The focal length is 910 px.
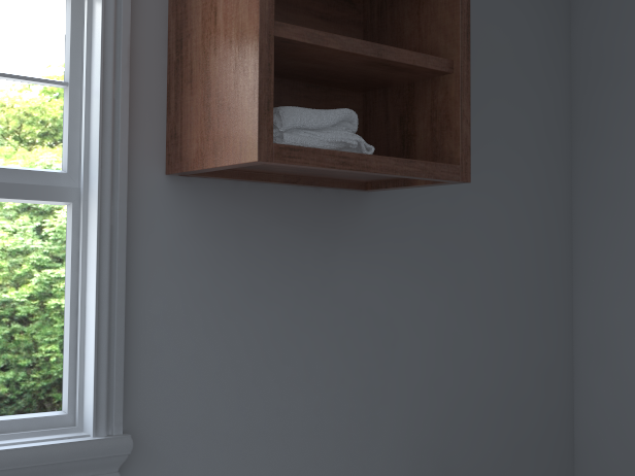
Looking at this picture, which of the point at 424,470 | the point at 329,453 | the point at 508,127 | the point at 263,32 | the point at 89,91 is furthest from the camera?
the point at 508,127

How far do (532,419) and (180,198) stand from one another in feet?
4.80

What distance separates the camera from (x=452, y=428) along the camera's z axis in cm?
271

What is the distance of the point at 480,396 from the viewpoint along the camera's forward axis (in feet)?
9.18

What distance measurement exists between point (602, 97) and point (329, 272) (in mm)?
1235

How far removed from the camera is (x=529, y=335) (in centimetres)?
296

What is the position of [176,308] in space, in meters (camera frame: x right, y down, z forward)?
(-0.33, 0.16, 2.11)

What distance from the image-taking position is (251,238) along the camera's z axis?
7.38 feet

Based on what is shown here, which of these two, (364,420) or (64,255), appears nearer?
(364,420)

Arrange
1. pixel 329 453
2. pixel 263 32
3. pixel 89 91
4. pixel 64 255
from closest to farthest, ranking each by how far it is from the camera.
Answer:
pixel 263 32
pixel 89 91
pixel 329 453
pixel 64 255

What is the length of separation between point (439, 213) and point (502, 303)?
15.4 inches

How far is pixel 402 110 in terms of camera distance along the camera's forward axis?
2.37m

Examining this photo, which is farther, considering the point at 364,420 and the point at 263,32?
the point at 364,420

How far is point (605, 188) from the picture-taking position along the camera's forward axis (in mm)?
3033

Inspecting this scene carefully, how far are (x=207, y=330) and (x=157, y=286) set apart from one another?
0.57 feet

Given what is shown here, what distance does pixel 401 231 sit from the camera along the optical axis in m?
2.59

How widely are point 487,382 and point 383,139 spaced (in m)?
0.87

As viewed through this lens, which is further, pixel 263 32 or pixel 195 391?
pixel 195 391

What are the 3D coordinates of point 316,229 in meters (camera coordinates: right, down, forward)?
(0.00, -0.02, 2.39)

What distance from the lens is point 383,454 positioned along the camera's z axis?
2.53 metres

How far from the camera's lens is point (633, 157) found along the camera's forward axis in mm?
2962

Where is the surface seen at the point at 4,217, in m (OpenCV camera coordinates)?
(-4.78, -0.31, 13.72)

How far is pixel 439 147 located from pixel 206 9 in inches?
26.5
